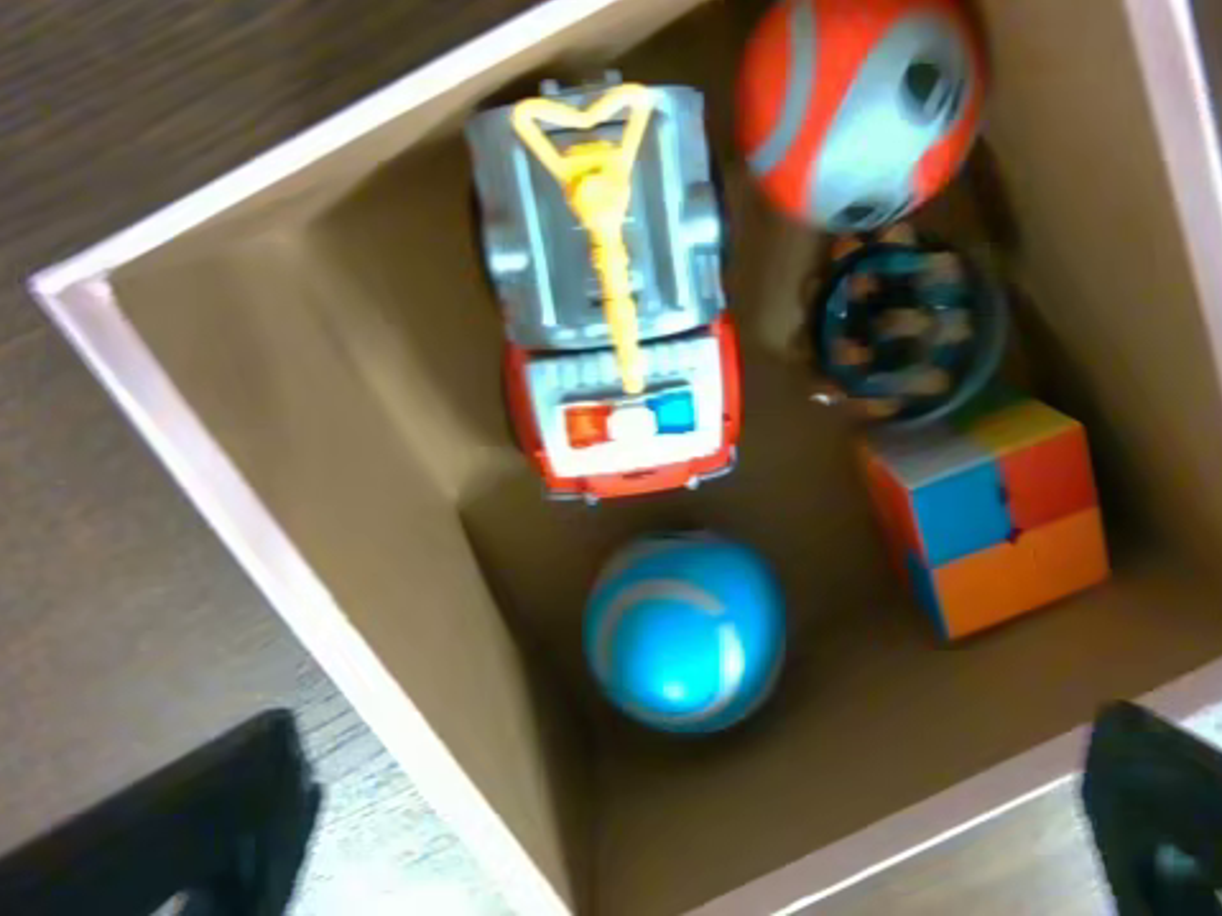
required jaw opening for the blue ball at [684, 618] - 5.7 centimeters
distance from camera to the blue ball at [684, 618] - 22.5 centimeters
